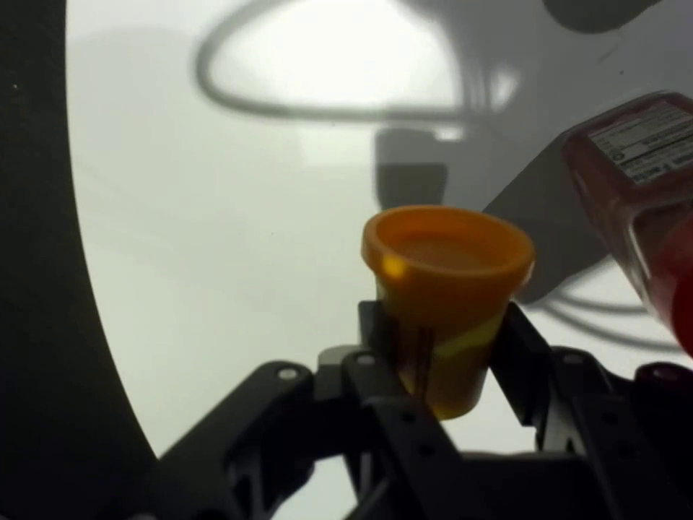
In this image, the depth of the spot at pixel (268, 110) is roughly 22.1 cm.
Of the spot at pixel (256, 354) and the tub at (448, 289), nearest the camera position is the tub at (448, 289).
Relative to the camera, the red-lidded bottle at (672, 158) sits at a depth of 15.2 cm.
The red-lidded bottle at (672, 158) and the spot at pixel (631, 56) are 6.1 cm apart.
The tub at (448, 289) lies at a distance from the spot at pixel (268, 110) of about 12.6 cm.
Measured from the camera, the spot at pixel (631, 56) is 19.2 cm away.
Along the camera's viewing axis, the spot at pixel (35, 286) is 120.4 cm out.
